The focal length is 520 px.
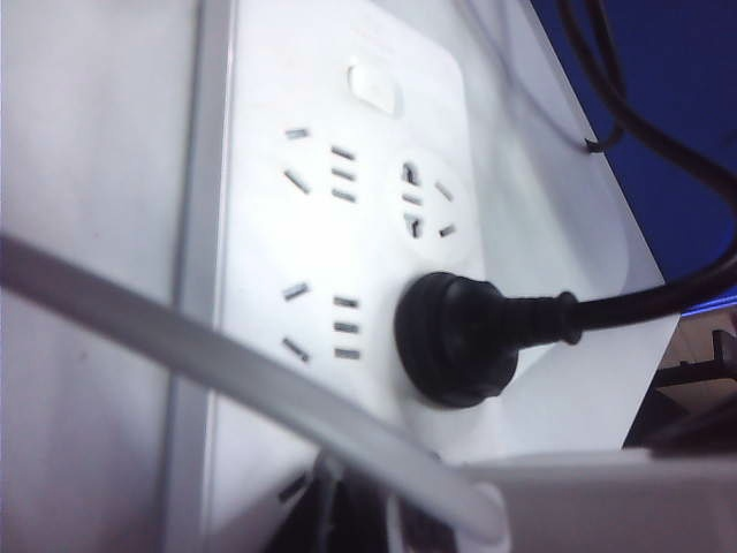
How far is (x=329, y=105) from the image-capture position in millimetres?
143

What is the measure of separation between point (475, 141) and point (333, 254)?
0.435 feet

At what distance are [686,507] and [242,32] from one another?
0.131 meters

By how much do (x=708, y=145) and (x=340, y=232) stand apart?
16.44 inches

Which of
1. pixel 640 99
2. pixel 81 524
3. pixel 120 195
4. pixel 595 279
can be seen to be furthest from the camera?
pixel 640 99

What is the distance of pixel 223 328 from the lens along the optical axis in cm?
10.4

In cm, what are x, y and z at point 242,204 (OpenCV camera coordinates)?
(-3.0, -1.6, 11.4)

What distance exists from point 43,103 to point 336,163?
0.068 meters

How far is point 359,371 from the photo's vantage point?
12.4 centimetres

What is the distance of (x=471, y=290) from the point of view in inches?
5.52

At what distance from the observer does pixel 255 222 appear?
0.116 m

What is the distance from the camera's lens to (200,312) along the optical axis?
0.355 ft

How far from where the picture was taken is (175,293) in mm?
122

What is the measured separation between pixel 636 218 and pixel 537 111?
259 mm

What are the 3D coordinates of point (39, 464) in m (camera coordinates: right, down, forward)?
(-0.065, 0.036, 0.101)

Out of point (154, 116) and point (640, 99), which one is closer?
point (154, 116)

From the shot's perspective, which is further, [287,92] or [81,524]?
[287,92]

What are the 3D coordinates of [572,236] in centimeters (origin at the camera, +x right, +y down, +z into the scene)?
(10.3, -2.2, 27.8)

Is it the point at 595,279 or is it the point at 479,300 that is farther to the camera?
the point at 595,279

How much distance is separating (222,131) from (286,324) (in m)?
0.045

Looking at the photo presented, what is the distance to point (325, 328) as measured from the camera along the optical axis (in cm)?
12.1

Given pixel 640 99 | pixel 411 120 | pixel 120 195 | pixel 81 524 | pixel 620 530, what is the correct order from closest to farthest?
1. pixel 620 530
2. pixel 81 524
3. pixel 120 195
4. pixel 411 120
5. pixel 640 99

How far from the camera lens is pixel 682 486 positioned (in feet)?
0.234
